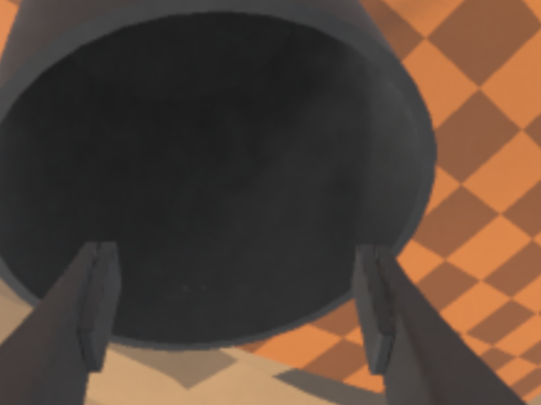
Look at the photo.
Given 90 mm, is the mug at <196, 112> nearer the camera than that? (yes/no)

No

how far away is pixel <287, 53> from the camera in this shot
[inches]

Estimated at 7.7 in.

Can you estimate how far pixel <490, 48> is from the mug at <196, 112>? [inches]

4.4 in

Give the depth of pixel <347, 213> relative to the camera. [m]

Maybe 0.144 m.

